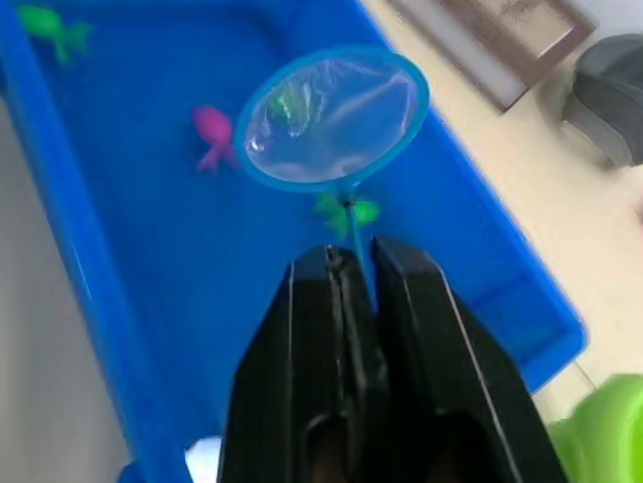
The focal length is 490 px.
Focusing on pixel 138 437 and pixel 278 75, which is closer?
pixel 138 437

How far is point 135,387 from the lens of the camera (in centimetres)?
13.1

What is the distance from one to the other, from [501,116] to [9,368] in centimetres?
40.3

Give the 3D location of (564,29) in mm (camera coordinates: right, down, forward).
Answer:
(258, -225, 498)

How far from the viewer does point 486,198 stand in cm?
24.5

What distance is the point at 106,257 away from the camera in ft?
0.481

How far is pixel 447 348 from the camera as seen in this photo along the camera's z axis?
0.063 metres

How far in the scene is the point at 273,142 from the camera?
7.38 inches

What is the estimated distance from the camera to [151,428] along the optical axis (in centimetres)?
12.7

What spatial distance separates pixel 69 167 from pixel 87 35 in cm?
13.0

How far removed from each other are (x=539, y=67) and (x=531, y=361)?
324 millimetres

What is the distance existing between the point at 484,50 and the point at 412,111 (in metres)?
0.287

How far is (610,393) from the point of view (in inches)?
8.14

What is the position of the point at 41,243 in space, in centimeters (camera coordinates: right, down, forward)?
(-11.6, 0.1, 19.9)

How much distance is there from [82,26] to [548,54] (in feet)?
1.342

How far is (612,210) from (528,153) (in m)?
0.095

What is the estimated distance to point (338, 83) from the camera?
182 mm

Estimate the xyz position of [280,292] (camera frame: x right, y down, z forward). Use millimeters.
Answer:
(-6, 8, 74)

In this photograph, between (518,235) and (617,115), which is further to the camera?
(617,115)

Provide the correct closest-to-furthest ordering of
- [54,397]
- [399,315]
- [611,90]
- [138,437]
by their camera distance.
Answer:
[399,315], [138,437], [54,397], [611,90]

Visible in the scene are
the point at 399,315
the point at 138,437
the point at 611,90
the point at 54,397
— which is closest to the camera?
the point at 399,315

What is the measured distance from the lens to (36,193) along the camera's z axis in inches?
8.12

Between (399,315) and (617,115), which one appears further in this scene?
(617,115)
